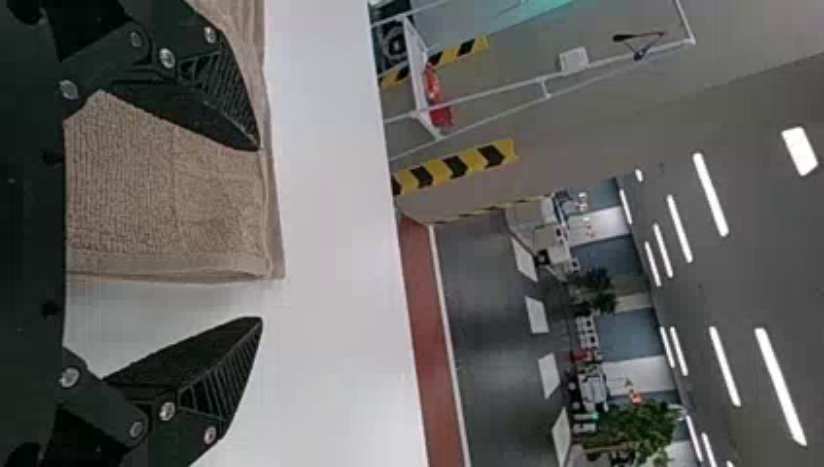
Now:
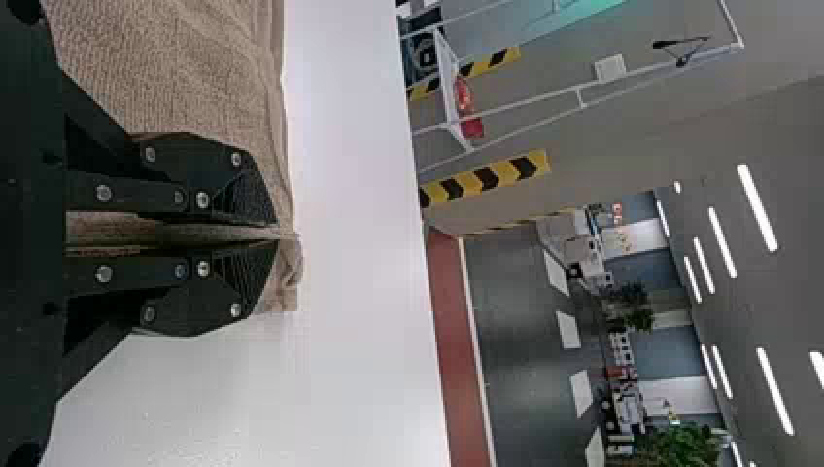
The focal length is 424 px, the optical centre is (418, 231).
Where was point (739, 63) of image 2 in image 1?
[691, 57]
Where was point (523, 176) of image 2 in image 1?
[491, 164]
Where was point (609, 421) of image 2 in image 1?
[574, 401]
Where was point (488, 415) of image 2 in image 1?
[459, 397]
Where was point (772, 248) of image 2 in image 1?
[723, 232]
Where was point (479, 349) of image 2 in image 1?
[450, 334]
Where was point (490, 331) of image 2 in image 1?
[461, 317]
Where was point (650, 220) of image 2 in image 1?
[613, 208]
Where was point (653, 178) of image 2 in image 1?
[614, 165]
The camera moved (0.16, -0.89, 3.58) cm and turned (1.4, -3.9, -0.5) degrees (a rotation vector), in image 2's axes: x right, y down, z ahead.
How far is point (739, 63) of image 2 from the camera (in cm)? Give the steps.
Match in image 1: (691, 57)
Lens distortion: small
Without the rotation = (691, 57) rotated by (-1.4, 3.9, 0.5) degrees = (732, 64)
Disparity in x = 732 − 739 = -7 px, too small to triangulate
Depth by eye ≈ 168.6 cm
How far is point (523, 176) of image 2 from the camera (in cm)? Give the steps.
Match in image 1: (491, 164)
Lens distortion: small
Without the rotation = (491, 164) rotated by (-1.4, 3.9, 0.5) degrees = (521, 174)
Disparity in x = 521 − 523 = -2 px, too small to triangulate
Depth by eye ≈ 205.8 cm
